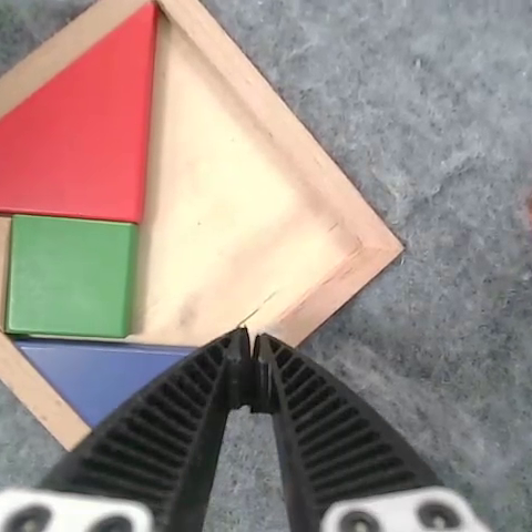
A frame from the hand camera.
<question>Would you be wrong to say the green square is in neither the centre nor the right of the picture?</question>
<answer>no</answer>
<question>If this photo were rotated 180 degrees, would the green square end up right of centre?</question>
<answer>yes</answer>
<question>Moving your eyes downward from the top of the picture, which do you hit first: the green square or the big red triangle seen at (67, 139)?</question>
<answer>the big red triangle</answer>
